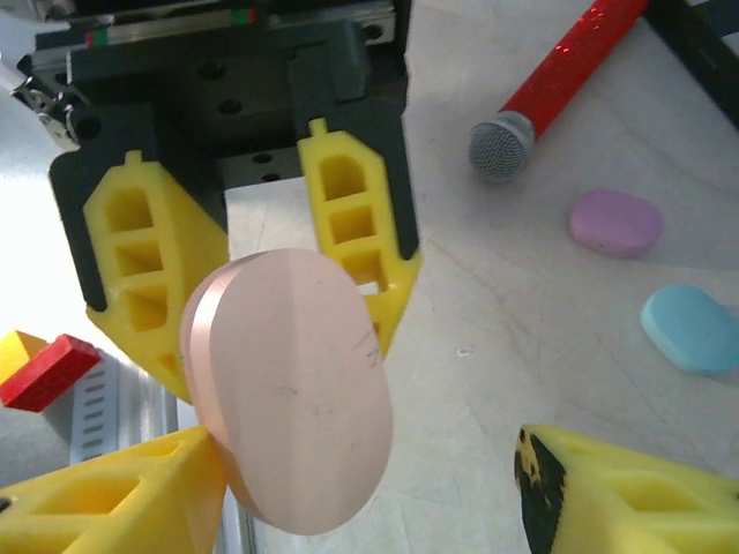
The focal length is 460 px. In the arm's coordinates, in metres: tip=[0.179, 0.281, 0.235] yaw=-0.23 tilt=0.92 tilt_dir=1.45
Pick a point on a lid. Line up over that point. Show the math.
Lid: at (295, 394)
Where the gripper would land: (371, 449)
Offset right in the picture ≈ -0.011 m
Offset up in the picture ≈ 0.008 m
Picture right, in the arm's axes = (cos(yaw), sin(yaw)) = (cos(-0.23), sin(-0.23)) = (0.974, -0.228)
Picture up, in the arm's axes = (-sin(yaw), cos(yaw)) = (0.228, 0.974)
Move = offset right × picture right + offset up × picture up = -0.011 × (0.974, -0.228) + 0.008 × (0.228, 0.974) = (-0.009, 0.010) m
New position = tip + move = (0.179, 0.281) + (-0.009, 0.010) = (0.170, 0.291) m
Length of the move = √((-0.009)² + 0.010²) = 0.013 m
Already lined up (within 0.02 m)? 0.013 < 0.02, so yes
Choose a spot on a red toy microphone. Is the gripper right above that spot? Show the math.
Red toy microphone: at (554, 81)
Where the gripper would land: (371, 449)
Offset right in the picture ≈ 0.126 m
Offset up in the picture ≈ 0.289 m
Picture right, in the arm's axes = (cos(yaw), sin(yaw)) = (cos(-0.23), sin(-0.23)) = (0.974, -0.228)
Picture up, in the arm's axes = (-sin(yaw), cos(yaw)) = (0.228, 0.974)
Move = offset right × picture right + offset up × picture up = 0.126 × (0.974, -0.228) + 0.289 × (0.228, 0.974) = (0.189, 0.253) m
New position = tip + move = (0.179, 0.281) + (0.189, 0.253) = (0.368, 0.534) m
Length of the move = √(0.189² + 0.253²) = 0.316 m
Lined up (within 0.02 m)? 0.316 ≥ 0.02, so no
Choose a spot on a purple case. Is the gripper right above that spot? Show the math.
Purple case: at (614, 223)
Where the gripper would land: (371, 449)
Offset right in the picture ≈ 0.146 m
Offset up in the picture ≈ 0.162 m
Picture right, in the arm's axes = (cos(yaw), sin(yaw)) = (cos(-0.23), sin(-0.23)) = (0.974, -0.228)
Picture up, in the arm's axes = (-sin(yaw), cos(yaw)) = (0.228, 0.974)
Move = offset right × picture right + offset up × picture up = 0.146 × (0.974, -0.228) + 0.162 × (0.228, 0.974) = (0.179, 0.125) m
New position = tip + move = (0.179, 0.281) + (0.179, 0.125) = (0.358, 0.406) m
Length of the move = √(0.179² + 0.125²) = 0.218 m
Lined up (within 0.02 m)? 0.218 ≥ 0.02, so no
